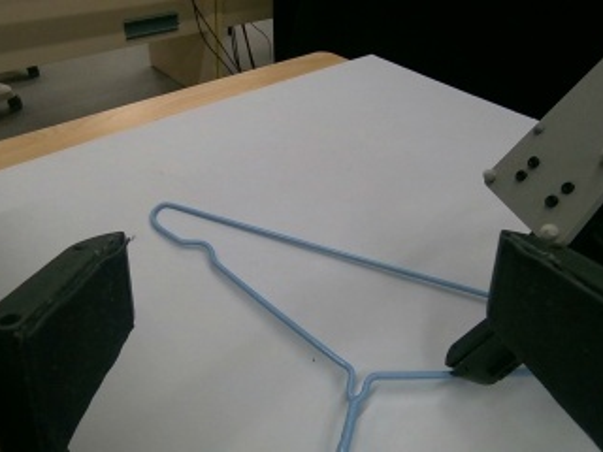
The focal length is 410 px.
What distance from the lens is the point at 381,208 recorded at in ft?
1.247

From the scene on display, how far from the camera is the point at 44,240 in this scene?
307mm

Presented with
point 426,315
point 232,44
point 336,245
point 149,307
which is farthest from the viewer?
point 232,44

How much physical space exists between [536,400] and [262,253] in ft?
0.663

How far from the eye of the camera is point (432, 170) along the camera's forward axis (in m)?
0.433

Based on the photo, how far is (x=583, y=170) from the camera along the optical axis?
168 millimetres

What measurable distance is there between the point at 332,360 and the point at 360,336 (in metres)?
0.028

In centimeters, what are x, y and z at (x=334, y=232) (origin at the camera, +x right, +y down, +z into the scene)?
(2.7, 0.6, 35.0)

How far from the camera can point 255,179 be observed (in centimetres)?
39.4

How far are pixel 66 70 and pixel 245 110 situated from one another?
1.814 m

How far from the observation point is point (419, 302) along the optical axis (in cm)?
30.3

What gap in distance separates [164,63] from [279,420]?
201.1 centimetres

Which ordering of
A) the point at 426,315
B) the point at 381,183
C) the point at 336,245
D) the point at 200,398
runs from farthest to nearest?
the point at 381,183
the point at 336,245
the point at 426,315
the point at 200,398

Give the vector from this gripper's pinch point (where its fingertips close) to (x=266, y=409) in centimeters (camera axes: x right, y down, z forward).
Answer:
(-2.0, 9.8, 11.8)

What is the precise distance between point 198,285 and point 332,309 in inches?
3.83

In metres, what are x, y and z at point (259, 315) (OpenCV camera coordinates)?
(-0.030, 0.061, 0.279)

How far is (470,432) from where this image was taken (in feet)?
0.778

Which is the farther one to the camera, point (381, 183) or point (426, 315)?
point (381, 183)

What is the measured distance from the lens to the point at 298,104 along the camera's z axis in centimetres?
52.0

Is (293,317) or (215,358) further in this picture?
(293,317)

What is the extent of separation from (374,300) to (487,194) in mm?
187

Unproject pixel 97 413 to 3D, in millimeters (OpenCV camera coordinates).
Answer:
(-114, 104, 218)

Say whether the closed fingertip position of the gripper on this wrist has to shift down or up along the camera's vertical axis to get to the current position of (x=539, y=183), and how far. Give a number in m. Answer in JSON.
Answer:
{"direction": "up", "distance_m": 0.025}

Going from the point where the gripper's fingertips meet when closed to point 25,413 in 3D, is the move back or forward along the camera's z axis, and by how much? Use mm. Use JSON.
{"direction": "back", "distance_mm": 56}

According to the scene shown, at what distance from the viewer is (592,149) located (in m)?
0.167

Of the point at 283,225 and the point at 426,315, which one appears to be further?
the point at 283,225

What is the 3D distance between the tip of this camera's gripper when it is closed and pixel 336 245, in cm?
22.6
